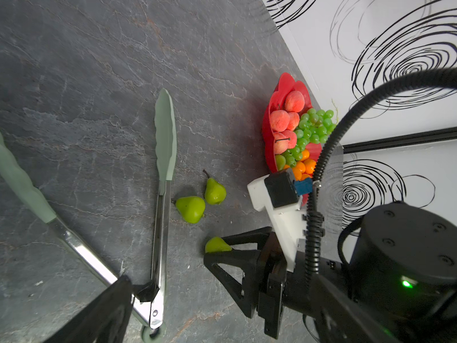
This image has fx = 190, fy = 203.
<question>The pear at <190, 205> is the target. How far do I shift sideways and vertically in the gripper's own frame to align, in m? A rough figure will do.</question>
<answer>Move the gripper 0.04 m left and 0.04 m down.</answer>
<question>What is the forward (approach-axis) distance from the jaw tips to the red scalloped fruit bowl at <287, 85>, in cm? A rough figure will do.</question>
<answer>37 cm from the fingertips.</answer>
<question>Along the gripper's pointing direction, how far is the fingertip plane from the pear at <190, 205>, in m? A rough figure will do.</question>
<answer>It's 0.12 m.</answer>
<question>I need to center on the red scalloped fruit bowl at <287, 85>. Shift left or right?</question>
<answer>That's right.</answer>
